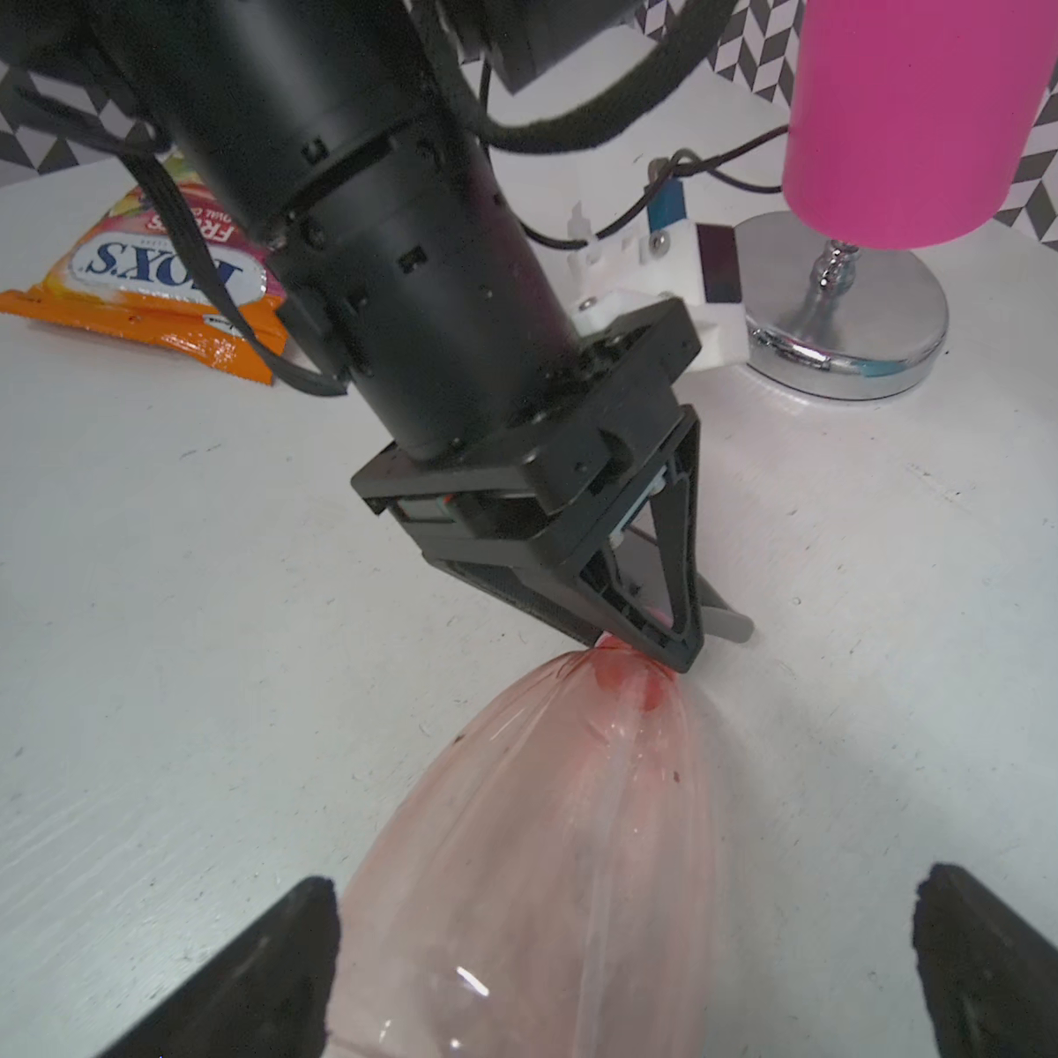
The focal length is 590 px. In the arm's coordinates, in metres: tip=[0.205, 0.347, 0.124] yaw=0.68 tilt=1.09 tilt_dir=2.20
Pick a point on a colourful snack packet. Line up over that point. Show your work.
Colourful snack packet: pixel (160, 274)
Spot straight below the gripper: (575, 948)
Error right in the image ≈ -0.211 m
Error up in the image ≈ 0.256 m
Image right, in the arm's axes = (cos(yaw), sin(yaw)) = (cos(0.68), sin(0.68)) = (0.778, 0.629)
Image up, in the arm's axes = (-sin(yaw), cos(yaw)) = (-0.629, 0.778)
Move = error right · image right + error up · image up = -0.211 · (0.778, 0.629) + 0.256 · (-0.629, 0.778) = (-0.325, 0.066) m
Goal = tip + move = (0.205, 0.347) + (-0.325, 0.066) = (-0.120, 0.413) m
Length of the move = √((-0.325)² + 0.066²) = 0.332 m
Lined up to begin with (within 0.02 m)? 0.332 ≥ 0.02, so no
